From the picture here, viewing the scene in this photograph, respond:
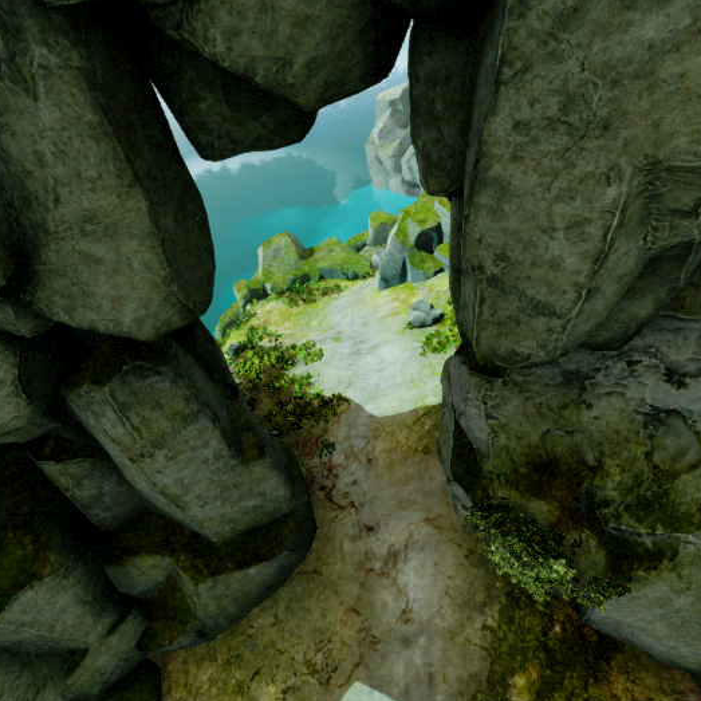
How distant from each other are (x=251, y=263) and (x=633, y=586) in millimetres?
48046

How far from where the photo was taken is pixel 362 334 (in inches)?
684

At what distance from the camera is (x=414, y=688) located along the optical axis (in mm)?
8587

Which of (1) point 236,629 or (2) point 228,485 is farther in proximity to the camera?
(1) point 236,629

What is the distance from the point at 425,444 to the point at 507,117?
27.5 ft

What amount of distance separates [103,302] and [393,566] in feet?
26.9

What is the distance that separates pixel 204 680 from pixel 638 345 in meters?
11.0

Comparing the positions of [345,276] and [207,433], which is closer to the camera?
[207,433]

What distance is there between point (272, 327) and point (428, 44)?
1791 cm

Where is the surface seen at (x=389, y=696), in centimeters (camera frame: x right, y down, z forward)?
(79, 719, 859)

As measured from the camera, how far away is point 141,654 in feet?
32.9

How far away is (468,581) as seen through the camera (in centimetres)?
824

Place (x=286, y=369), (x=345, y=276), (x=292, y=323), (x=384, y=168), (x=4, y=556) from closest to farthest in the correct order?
(x=4, y=556), (x=286, y=369), (x=292, y=323), (x=345, y=276), (x=384, y=168)

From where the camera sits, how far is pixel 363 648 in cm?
932

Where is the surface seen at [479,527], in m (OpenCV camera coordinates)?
(2.16, 3.01, 7.26)

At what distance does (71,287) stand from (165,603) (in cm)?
819

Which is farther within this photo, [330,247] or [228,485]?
[330,247]

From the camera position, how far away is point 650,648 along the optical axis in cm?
683

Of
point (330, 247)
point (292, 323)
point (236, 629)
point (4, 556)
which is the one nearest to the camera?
point (4, 556)

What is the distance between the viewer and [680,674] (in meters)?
6.89

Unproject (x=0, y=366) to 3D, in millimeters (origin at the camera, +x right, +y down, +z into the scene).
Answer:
(-5167, 243, 6028)

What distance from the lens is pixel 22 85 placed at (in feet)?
12.9

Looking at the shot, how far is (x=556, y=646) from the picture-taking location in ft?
24.3
